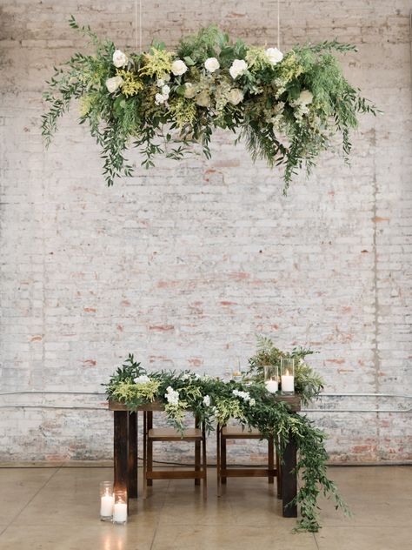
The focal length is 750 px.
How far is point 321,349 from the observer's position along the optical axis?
688cm

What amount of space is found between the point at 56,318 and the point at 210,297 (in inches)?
56.7

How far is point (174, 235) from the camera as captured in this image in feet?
22.7

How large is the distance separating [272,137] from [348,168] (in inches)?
108

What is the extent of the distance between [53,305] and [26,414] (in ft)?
3.37

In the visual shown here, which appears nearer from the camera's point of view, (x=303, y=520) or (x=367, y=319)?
(x=303, y=520)

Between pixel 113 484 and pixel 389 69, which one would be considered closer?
pixel 113 484

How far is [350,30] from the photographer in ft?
22.9

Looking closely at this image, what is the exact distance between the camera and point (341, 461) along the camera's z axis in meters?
6.80

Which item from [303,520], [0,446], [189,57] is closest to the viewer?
[189,57]

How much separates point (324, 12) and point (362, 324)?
2909 millimetres

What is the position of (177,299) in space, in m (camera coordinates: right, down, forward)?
(-0.26, 0.23, 6.92)

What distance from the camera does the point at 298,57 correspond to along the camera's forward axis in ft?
13.0

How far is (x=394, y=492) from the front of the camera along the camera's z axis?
18.7 ft

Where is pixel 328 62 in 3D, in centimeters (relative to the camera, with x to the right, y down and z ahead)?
(65, -113, 400)

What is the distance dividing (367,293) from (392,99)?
1.82 meters

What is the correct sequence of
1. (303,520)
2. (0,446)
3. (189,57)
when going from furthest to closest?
(0,446), (303,520), (189,57)

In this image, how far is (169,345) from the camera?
691 cm

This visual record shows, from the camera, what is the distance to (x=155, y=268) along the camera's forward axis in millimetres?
6926

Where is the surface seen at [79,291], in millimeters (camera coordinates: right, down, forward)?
(-1169, 149, 6926)

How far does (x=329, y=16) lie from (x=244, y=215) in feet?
6.62

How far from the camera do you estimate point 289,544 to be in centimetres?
438

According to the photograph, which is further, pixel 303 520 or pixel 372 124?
pixel 372 124
